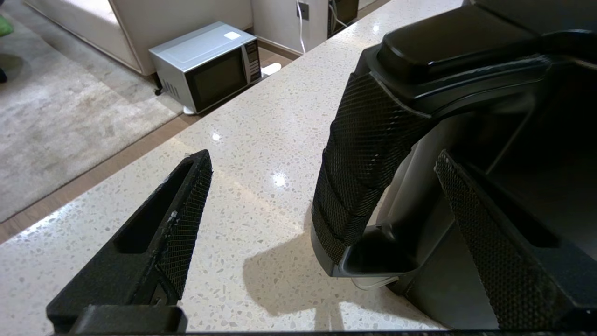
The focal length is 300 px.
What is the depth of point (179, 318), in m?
0.058
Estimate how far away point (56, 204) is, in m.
1.243
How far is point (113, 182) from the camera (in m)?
0.284
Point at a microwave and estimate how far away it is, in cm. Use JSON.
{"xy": [206, 62], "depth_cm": 144.5}
